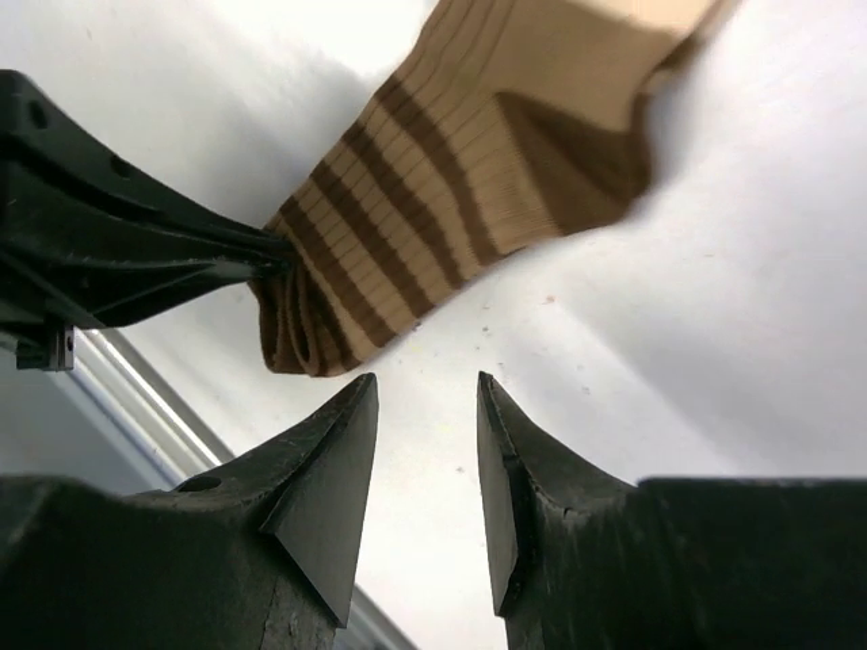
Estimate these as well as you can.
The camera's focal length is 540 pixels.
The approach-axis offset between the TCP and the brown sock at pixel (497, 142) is 3.2 in.
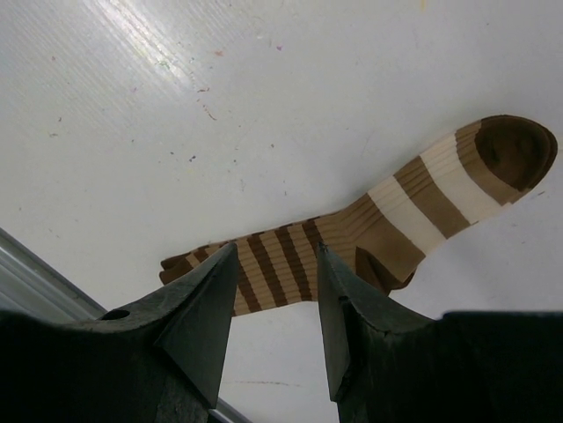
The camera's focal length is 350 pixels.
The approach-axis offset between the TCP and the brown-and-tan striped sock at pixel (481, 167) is 4.0 in.
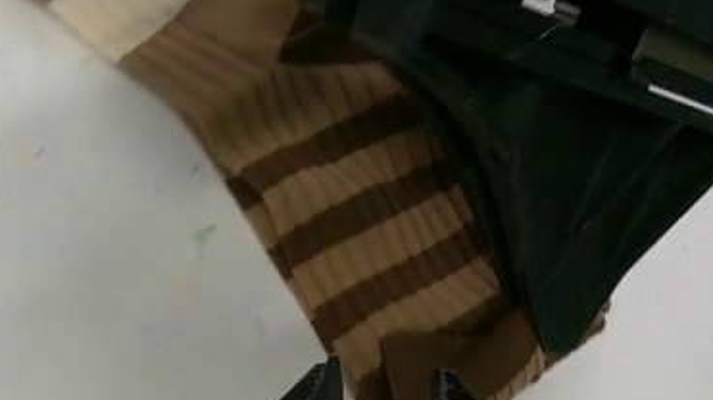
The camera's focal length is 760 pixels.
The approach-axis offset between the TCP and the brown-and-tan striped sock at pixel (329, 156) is 4.0 in.
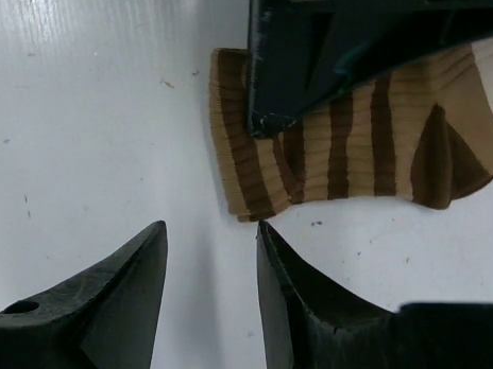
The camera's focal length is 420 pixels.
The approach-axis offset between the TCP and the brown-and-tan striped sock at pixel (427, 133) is 3.3 in.
